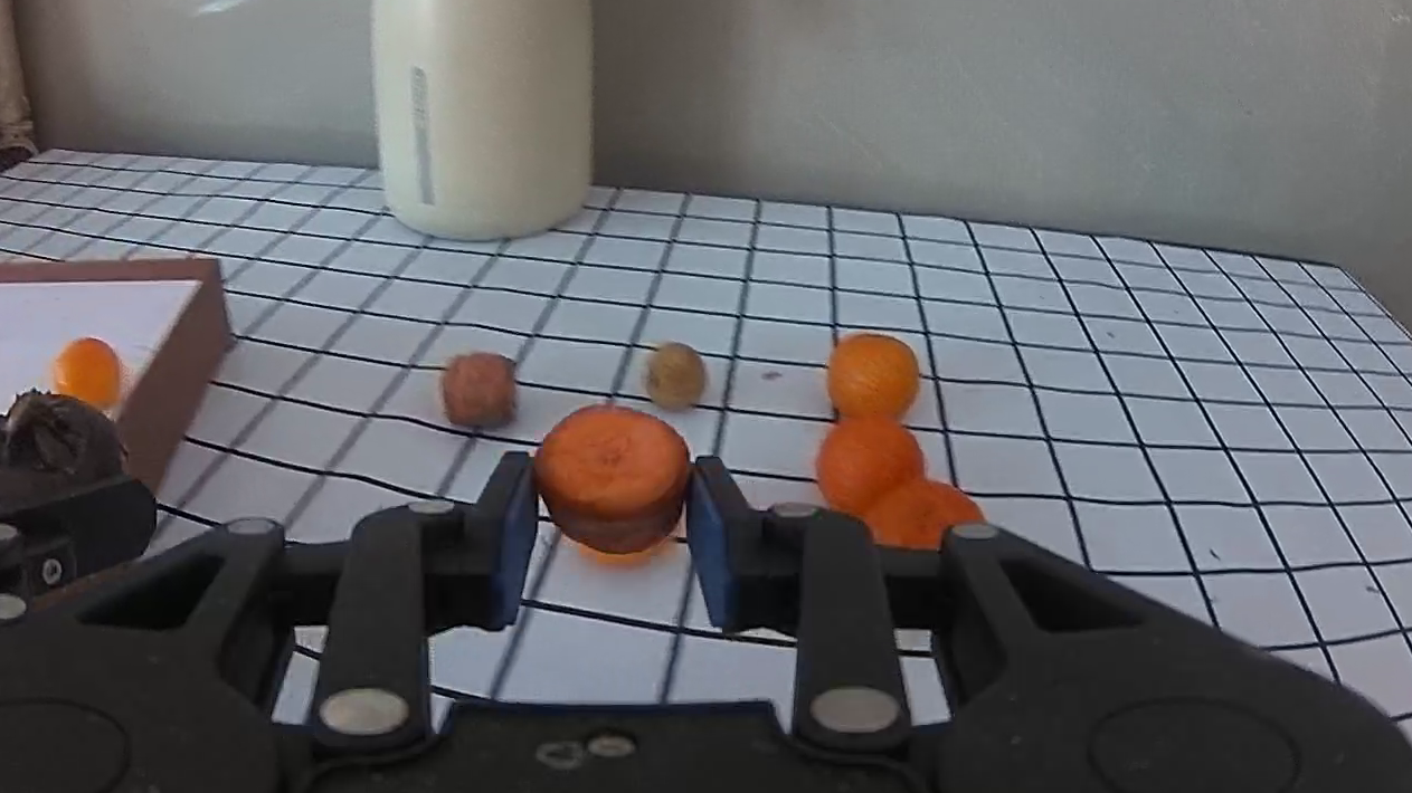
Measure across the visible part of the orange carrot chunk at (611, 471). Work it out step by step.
Actual size ≈ 2.6 cm
Endpoints: (593, 551), (626, 408)
Size in the image = √((626 − 593)² + (551 − 408)²) = 147 px
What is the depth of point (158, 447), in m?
0.285
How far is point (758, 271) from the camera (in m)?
0.457
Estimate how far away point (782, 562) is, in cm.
9.8
